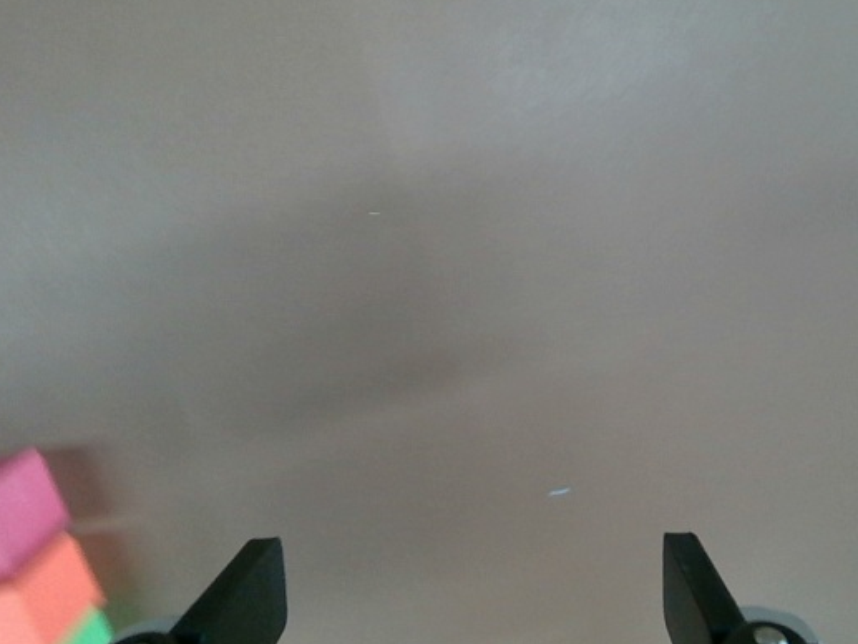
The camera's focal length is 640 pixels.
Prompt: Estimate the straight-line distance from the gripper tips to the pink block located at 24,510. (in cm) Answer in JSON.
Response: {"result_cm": 44.3}

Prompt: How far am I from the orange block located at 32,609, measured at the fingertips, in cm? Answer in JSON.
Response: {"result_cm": 45.0}

